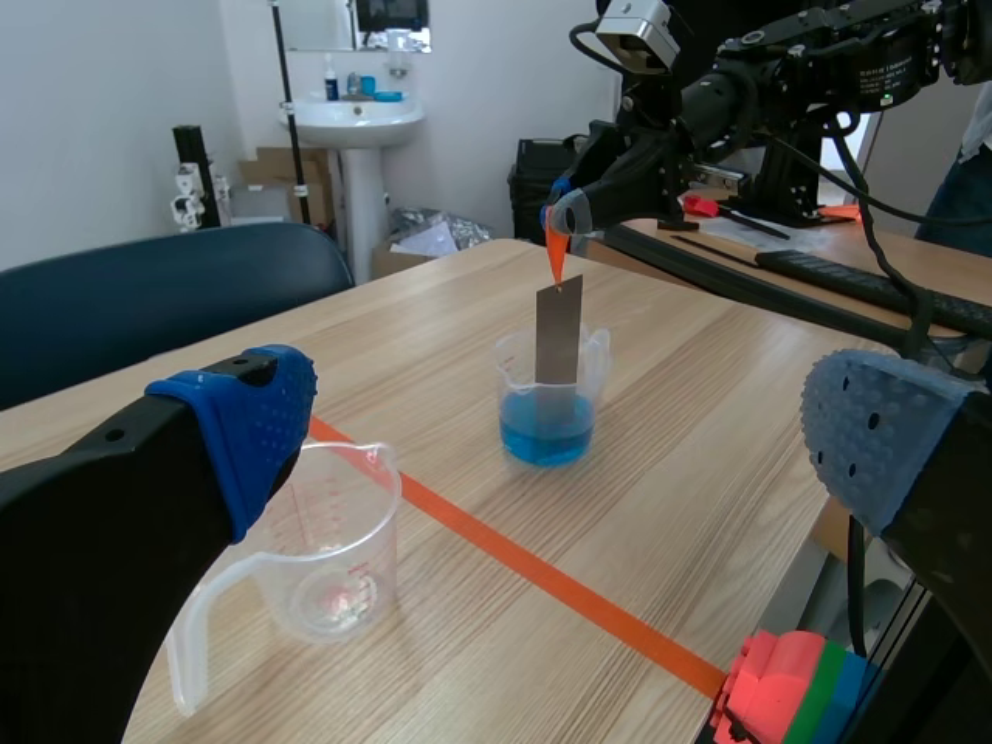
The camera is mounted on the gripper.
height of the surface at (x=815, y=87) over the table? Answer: 27.5 centimeters.
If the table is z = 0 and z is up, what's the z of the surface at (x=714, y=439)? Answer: 0.0 centimeters.
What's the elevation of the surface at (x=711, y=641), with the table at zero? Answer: 0.0 centimeters.
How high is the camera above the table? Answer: 30.9 centimeters.
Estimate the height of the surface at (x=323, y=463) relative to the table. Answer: 7.8 centimeters.
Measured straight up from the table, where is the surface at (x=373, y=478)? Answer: 7.4 centimeters.
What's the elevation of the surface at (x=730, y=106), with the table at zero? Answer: 26.4 centimeters.
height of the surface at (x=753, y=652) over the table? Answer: 3.9 centimeters.
